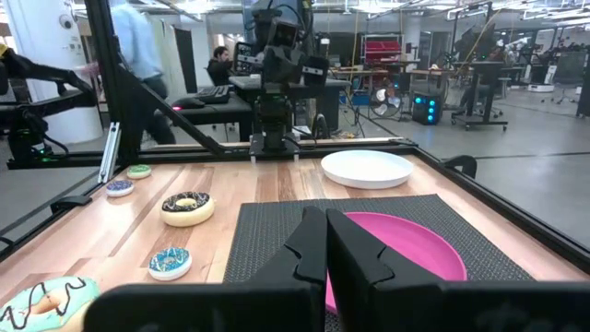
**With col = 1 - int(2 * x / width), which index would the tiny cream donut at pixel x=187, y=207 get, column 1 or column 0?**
Column 1

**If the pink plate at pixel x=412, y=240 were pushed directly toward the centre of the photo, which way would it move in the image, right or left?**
Left

